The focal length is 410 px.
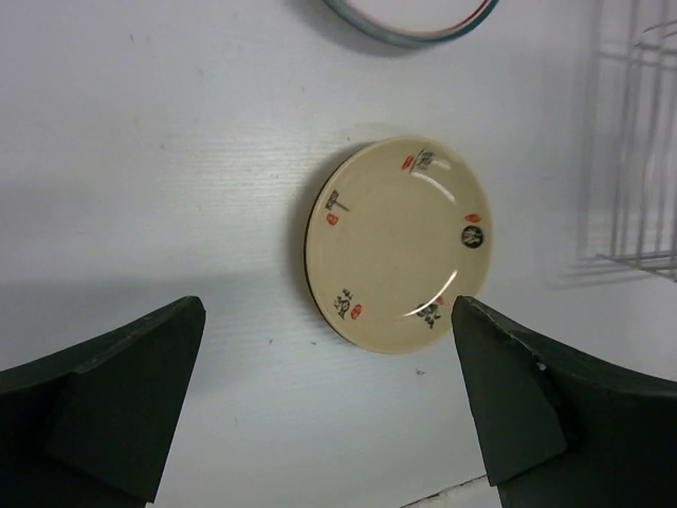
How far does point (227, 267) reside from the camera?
0.251 meters

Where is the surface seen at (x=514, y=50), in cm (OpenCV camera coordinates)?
(13.8, -16.6, 32.5)

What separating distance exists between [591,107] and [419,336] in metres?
0.266

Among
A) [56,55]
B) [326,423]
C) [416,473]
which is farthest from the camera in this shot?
[416,473]

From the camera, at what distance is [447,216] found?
0.993 feet

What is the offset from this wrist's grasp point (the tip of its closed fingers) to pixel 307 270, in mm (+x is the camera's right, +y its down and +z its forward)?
(-15, -10, 107)

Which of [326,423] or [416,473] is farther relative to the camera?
[416,473]

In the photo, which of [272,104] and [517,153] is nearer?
[272,104]

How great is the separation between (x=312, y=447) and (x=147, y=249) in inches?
6.90

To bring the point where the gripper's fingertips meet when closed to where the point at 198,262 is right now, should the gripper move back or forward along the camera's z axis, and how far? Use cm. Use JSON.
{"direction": "forward", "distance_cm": 9.4}

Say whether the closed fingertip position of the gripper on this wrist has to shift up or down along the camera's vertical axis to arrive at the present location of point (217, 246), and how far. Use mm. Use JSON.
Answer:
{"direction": "up", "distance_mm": 25}

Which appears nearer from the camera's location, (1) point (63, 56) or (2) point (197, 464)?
(1) point (63, 56)

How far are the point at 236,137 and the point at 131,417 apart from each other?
182 mm

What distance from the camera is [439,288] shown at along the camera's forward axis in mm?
309

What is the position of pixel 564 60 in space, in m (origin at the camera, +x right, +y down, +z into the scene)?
(0.191, -0.170, 0.349)

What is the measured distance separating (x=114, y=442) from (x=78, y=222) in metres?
0.162

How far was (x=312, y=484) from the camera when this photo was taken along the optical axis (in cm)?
29.6

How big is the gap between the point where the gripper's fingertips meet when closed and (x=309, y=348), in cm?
14.0

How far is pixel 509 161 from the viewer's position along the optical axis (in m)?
0.336

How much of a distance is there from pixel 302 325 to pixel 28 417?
212 millimetres

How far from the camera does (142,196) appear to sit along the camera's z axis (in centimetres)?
22.6

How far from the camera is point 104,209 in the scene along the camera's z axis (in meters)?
0.220

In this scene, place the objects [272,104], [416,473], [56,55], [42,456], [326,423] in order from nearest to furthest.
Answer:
1. [42,456]
2. [56,55]
3. [272,104]
4. [326,423]
5. [416,473]

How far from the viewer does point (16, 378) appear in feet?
0.247

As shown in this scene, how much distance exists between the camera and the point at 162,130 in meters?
0.227

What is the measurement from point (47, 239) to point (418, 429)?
0.286 meters

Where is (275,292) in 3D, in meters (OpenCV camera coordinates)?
(-0.042, 0.021, 0.266)
